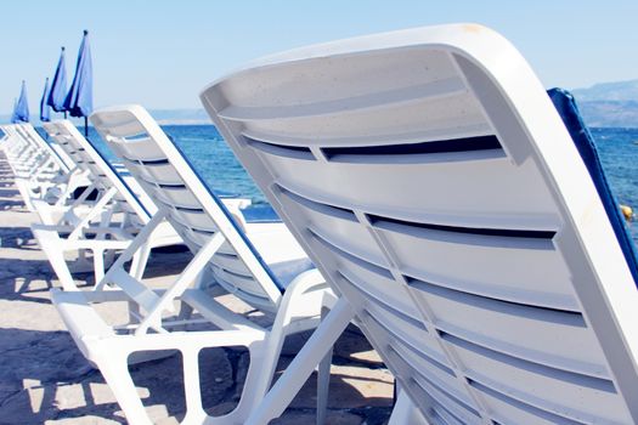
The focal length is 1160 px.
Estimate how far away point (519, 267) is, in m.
2.339
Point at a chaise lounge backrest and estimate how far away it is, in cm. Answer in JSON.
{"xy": [188, 203], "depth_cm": 369.9}
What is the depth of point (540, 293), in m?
2.333
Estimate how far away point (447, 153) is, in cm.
231.5
